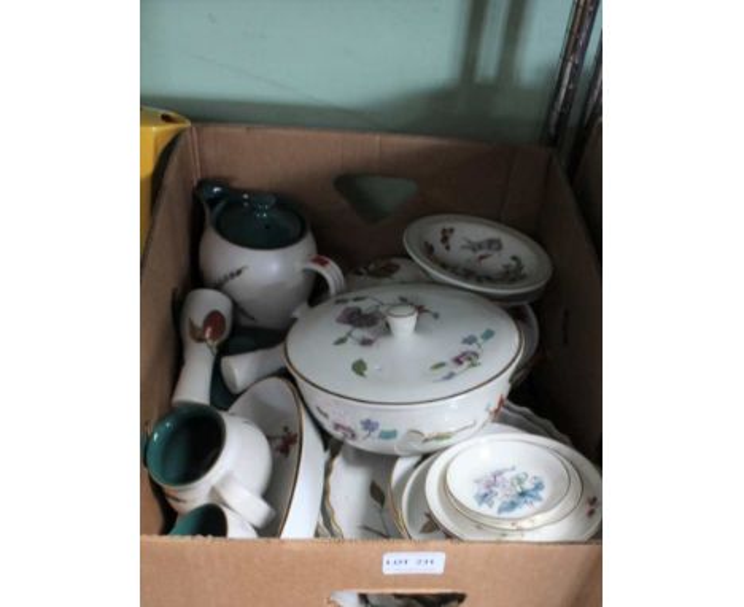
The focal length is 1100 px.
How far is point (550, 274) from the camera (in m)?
1.193
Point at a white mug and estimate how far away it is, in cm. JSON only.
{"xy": [212, 461], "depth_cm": 99.5}
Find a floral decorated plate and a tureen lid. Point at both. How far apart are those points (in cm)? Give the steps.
Floral decorated plate: pixel (544, 533), depth ≈ 97.2 cm
Tureen lid: pixel (403, 344), depth ≈ 103.7 cm
Offset across the image ≈ 20.5 cm
Depth offset = 103.7 - 97.2 = 6.5 cm
Distance = √(offset across the image² + depth offset²) = √(20.5² + 6.5²) = 21.5 cm
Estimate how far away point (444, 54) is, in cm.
124.7
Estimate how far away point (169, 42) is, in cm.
124.7
